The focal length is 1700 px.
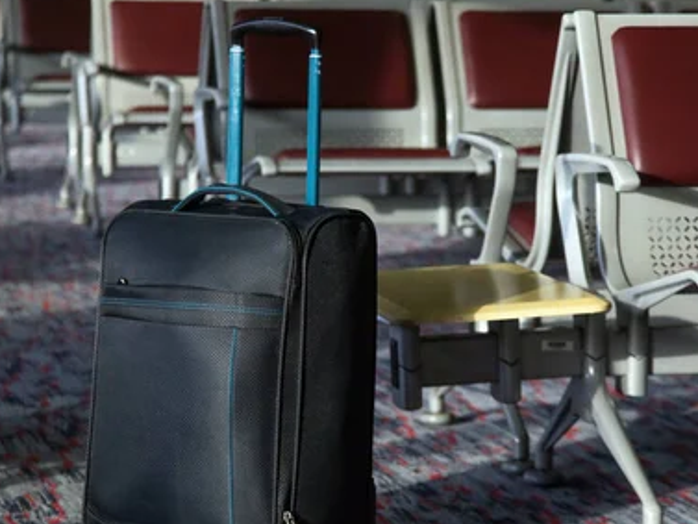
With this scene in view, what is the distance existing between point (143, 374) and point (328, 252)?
342 millimetres

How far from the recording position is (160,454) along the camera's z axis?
251 cm

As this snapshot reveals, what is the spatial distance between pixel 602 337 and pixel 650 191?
0.37 m

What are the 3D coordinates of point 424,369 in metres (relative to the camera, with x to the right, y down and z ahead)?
(0.13, 0.18, 2.81)

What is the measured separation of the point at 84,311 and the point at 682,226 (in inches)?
92.4

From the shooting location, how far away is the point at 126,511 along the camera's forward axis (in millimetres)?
2557

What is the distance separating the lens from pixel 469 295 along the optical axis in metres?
2.86

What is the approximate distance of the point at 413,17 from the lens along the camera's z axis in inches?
195

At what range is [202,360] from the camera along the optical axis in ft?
8.09

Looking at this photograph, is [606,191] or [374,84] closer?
[606,191]

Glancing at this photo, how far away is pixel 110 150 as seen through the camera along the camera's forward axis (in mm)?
6144

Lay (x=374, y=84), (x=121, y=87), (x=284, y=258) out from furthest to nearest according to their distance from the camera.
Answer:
1. (x=121, y=87)
2. (x=374, y=84)
3. (x=284, y=258)

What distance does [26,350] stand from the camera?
4.47 meters

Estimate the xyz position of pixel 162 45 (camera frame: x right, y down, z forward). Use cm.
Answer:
(-71, -82, 647)

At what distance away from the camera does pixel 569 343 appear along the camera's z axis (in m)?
2.92

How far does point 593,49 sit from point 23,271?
308cm

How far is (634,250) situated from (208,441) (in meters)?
1.03

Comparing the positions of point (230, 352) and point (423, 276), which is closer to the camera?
point (230, 352)

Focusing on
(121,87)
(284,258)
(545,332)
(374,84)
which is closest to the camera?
(284,258)

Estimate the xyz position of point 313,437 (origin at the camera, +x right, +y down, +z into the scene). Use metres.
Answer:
(-0.05, 0.26, 2.46)

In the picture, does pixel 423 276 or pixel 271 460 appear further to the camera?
pixel 423 276

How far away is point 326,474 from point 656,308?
86 centimetres

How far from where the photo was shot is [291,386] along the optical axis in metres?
2.44
